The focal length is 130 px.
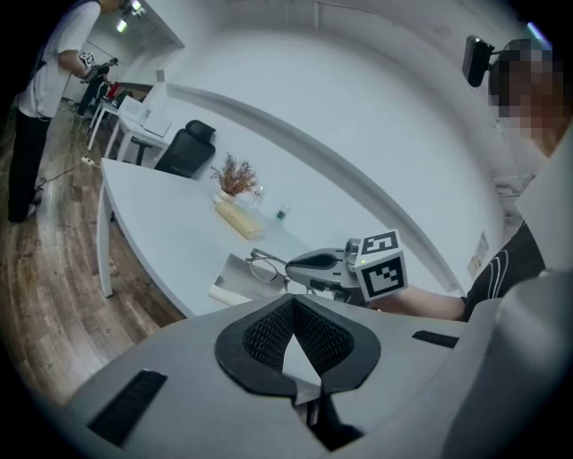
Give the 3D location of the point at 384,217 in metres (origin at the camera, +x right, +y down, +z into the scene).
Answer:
(0.835, -0.100, 1.048)

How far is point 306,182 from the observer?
1.091 m

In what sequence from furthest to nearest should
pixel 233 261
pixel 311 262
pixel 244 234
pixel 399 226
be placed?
1. pixel 399 226
2. pixel 244 234
3. pixel 233 261
4. pixel 311 262

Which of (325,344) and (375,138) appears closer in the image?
(325,344)

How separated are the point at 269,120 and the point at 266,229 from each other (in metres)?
0.996

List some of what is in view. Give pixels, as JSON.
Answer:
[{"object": "glasses case", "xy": [231, 281]}]

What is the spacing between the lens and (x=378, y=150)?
0.859 m

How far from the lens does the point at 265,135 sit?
1.078 m

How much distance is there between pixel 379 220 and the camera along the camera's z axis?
1058mm

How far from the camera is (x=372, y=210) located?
1055mm

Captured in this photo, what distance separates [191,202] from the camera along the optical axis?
0.471 meters

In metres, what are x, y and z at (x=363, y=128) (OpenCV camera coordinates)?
(0.582, -0.793, 0.851)

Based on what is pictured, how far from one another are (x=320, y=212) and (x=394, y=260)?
3.255ft

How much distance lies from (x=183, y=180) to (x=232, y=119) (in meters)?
0.978

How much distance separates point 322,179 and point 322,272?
101.6 cm

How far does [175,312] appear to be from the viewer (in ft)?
0.560

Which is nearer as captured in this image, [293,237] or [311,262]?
[311,262]

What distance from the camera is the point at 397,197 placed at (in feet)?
2.904
